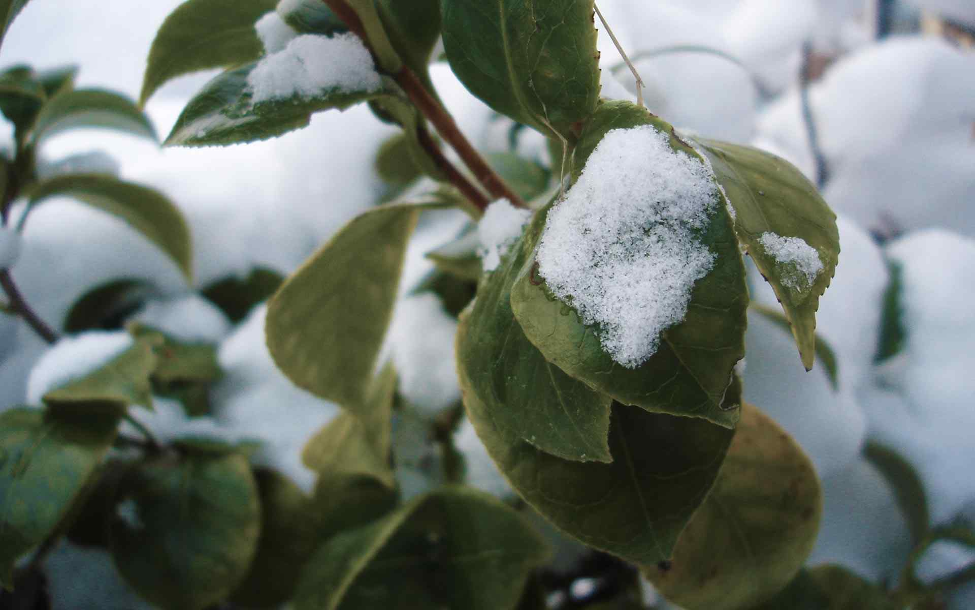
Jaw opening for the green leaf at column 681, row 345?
about 4.4 cm
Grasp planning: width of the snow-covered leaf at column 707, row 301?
about 4.7 cm
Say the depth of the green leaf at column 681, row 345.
about 16.9 cm
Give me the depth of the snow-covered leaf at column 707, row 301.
about 16.6 cm
